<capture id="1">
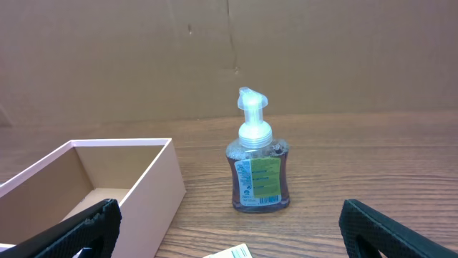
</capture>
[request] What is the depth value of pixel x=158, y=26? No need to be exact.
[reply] It's about 56 cm away.
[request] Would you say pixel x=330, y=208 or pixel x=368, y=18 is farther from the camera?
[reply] Looks like pixel x=368, y=18.
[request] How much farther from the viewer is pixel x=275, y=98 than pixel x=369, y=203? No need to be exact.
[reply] 28 cm.
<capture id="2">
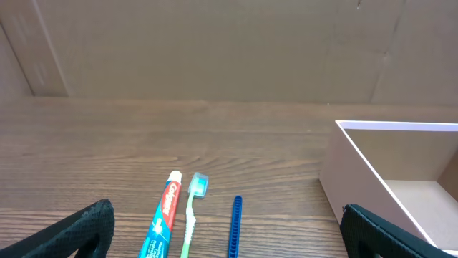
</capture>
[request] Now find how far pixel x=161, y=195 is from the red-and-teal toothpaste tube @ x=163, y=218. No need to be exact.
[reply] They're about 6 cm apart.
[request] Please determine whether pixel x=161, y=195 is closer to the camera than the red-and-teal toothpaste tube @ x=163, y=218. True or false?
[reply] false
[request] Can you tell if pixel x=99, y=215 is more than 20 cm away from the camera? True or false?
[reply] false
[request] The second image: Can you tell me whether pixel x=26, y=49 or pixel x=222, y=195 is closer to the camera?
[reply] Pixel x=222, y=195 sits closer.
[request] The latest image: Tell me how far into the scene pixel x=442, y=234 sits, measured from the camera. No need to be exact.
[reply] That's 28 cm.
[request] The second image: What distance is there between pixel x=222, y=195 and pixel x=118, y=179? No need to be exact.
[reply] Around 16 cm, point to point.
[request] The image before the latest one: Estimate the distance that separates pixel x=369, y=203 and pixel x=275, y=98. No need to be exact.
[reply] Just about 34 cm.
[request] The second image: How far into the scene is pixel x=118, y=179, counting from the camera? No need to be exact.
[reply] The camera is 35 cm from pixel x=118, y=179.
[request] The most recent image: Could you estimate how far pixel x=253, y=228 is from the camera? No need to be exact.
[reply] Close to 28 cm.
